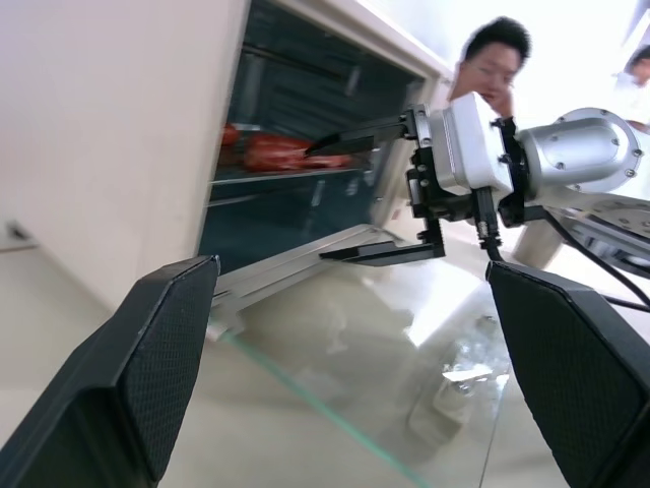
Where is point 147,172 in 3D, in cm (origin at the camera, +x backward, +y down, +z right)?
(-19.1, -3.5, -8.5)

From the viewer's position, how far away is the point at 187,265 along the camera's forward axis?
8.8 centimetres

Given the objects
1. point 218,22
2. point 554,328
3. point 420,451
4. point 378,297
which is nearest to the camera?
point 554,328

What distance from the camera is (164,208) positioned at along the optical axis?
0.632ft

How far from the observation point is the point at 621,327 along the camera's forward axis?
0.065 meters

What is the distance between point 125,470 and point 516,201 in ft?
0.862

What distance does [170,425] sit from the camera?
0.232ft

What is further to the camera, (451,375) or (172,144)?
(451,375)

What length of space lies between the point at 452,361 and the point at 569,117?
7.16 inches

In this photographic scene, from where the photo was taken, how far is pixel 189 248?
19.3 cm

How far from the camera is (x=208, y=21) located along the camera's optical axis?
15.3 centimetres

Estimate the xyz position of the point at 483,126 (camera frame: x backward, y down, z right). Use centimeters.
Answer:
(-22.0, -6.6, 8.8)

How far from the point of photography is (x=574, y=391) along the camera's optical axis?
68mm

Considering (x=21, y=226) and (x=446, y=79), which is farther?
(x=446, y=79)

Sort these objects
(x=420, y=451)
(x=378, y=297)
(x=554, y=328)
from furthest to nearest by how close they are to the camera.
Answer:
(x=378, y=297) → (x=420, y=451) → (x=554, y=328)

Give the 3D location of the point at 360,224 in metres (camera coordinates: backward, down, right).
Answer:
(-0.454, -0.024, 0.040)

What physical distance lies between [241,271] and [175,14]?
0.160 meters

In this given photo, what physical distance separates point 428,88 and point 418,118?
18.2 centimetres

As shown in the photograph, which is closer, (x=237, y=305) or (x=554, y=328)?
(x=554, y=328)

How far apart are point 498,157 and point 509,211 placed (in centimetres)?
5.4

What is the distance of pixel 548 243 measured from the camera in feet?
2.035

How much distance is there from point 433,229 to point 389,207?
0.624 feet

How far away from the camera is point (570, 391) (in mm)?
69
